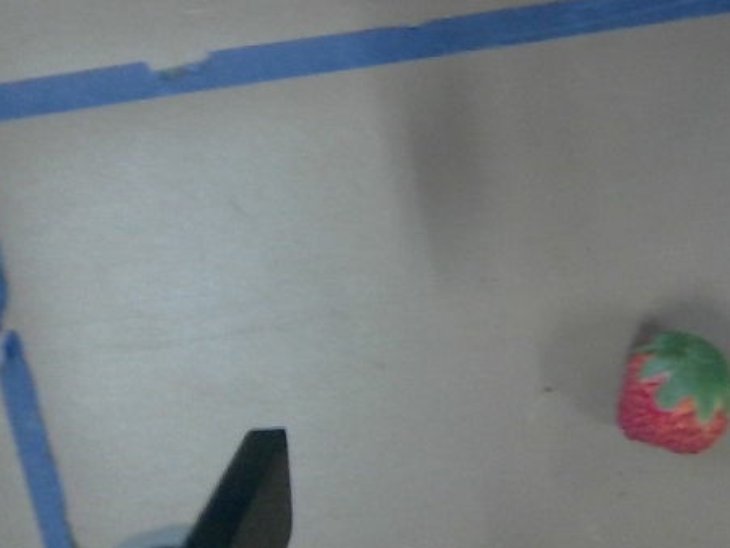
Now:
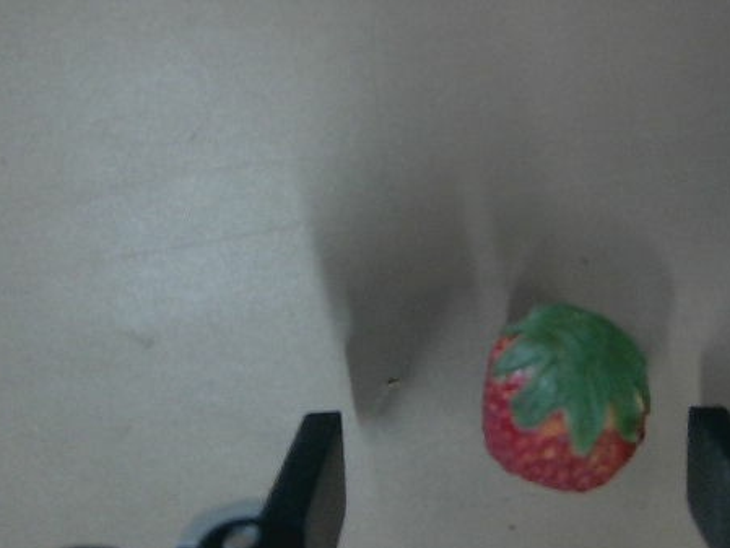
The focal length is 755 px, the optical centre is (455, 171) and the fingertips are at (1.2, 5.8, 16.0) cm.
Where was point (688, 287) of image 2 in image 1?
out of view
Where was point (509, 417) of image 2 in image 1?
[651, 403]
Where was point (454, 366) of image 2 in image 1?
[592, 377]
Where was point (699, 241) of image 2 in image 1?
out of view
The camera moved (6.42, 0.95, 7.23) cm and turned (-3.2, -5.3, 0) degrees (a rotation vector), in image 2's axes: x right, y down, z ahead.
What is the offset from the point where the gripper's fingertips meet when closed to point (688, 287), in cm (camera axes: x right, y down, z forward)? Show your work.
Match in image 1: out of view, so can't triangulate
Estimated depth ~ 15.2 cm
Right of the camera = (x - centre x) * depth / focal length = (688 - 455) * 15.2 / 755 = 4.7 cm
Down from the camera = (y - centre y) * depth / focal length = (287 - 171) * 15.2 / 755 = 2.3 cm
From the fingertips = (right, down, depth) - fingertips = (4.7, 2.3, 15.2) - (1.2, 5.8, 16.0) = (3.5, -3.5, -0.8) cm
If I closed now, would that point be between the fingertips? no
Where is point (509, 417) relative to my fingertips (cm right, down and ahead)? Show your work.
Match in image 1: (651, 403)
Lens distortion: small
Without the rotation = (651, 403) rotated by (3.2, 5.3, 0) degrees = (724, 363)
Shift in x = 724 - 509 = 215 px
Pixels from centre = 724 - 455 = 269 px
Depth = (focal length * move right - pixels from centre * move ahead) / shift = (755 * 6.42 - 269 * 7.23) / 215 = (4847.1 - 1944.87) / 215 = 2902.23 / 215 = 13.5 cm
Right of the camera = (x - centre x) * depth / focal length = (509 - 455) * 13.5 / 755 = 1.0 cm
Down from the camera = (y - centre y) * depth / focal length = (417 - 171) * 13.5 / 755 = 4.4 cm
From the fingertips = (right, down, depth) - fingertips = (1.0, 4.4, 13.5) - (1.2, 5.8, 16.0) = (-0.2, -1.4, -2.5) cm
If I closed now, would that point be between the fingertips? maybe
